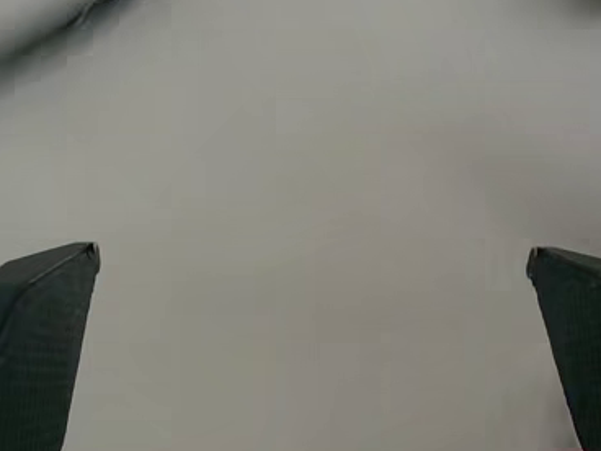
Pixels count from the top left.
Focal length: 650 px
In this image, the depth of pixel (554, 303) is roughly 9.9 cm.
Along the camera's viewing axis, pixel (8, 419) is 6.6 cm out.
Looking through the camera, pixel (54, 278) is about 8.0 cm away.
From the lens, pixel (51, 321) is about 7.9 cm away.
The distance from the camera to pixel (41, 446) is 7.5 cm.
